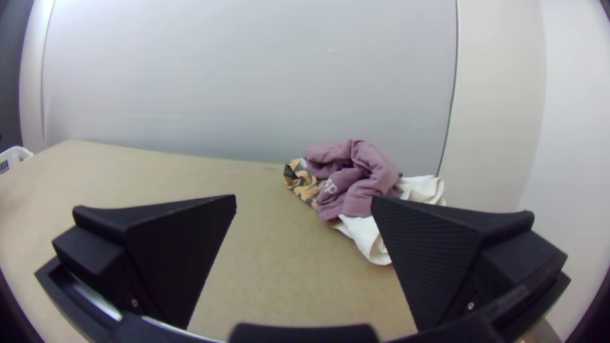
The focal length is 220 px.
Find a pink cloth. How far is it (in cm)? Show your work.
Location: (359, 159)
Endpoints: (322, 185), (397, 170)
Size in the image = sqrt((397 - 322)^2 + (185 - 170)^2) = 76 px
Actual size: about 11.3 cm
Distance from the camera = focal length * actual size / size in the image = 220 * 11.3 / 76 = 32.7 cm
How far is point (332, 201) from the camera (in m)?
0.32
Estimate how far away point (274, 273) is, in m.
0.23
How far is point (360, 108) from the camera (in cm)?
61.3
